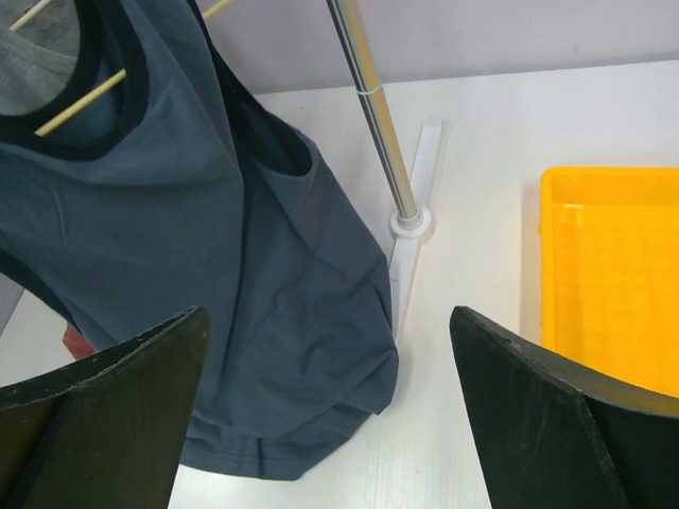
Operator: Let me know the depth of the surface at (578, 202). Measure in inches.
Robot: 21.0
Operator: From where this photo was taken, how far away is the surface at (523, 177)? Measure in inches.
Robot: 22.8
Operator: How much greater is the camera distance to the surface at (348, 140) than to the surface at (358, 64)? Measure in inches.
Robot: 13.8
Operator: what is distance between the surface at (595, 381) and the surface at (348, 140)
Measure in inches.
Robot: 25.5
Operator: State how much farther from the camera the surface at (398, 371) is than the surface at (595, 381). Measure in inches.
Robot: 16.4
Operator: How far does the surface at (491, 75) lie from the point of view of this shot? Measure in inches.
Robot: 26.7
